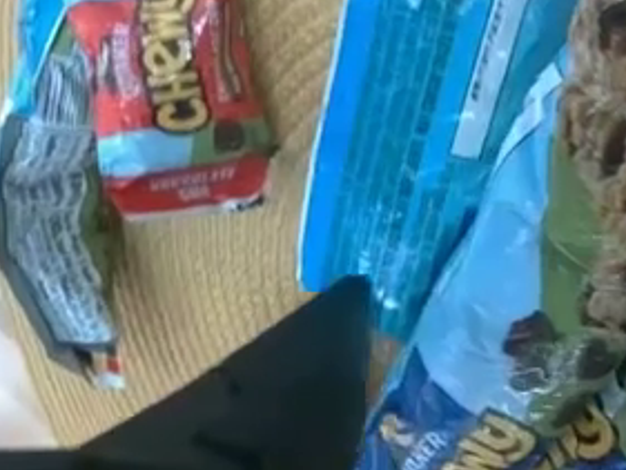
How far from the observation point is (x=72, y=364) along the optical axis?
0.220 metres

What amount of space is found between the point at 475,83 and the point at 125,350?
174 millimetres

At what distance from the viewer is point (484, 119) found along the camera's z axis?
104mm

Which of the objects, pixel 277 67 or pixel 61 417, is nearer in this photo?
pixel 277 67

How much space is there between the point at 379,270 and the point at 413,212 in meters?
0.012

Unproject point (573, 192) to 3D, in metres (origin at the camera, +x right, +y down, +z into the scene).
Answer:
(0.036, -0.006, 0.096)

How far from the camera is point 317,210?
0.119 metres

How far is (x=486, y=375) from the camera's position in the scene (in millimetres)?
112

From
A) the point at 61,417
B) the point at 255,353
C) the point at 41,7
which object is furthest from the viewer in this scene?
the point at 61,417

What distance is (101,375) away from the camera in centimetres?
21.8

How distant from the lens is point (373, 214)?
11.5 centimetres

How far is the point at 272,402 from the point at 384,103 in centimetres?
5.3

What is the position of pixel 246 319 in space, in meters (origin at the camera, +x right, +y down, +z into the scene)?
(-0.017, 0.022, 0.200)

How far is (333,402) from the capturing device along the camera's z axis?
83 mm

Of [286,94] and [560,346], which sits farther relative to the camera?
[286,94]

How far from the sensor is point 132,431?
0.067 m

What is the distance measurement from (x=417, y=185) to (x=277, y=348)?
40 millimetres

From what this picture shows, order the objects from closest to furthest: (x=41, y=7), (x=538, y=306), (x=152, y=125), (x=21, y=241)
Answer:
(x=538, y=306) → (x=152, y=125) → (x=41, y=7) → (x=21, y=241)

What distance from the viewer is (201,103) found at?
15.6cm

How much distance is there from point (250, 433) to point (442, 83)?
0.198ft

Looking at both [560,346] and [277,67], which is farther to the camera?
[277,67]

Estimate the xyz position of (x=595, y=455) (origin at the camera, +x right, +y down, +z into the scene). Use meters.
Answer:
(0.046, 0.036, 0.114)
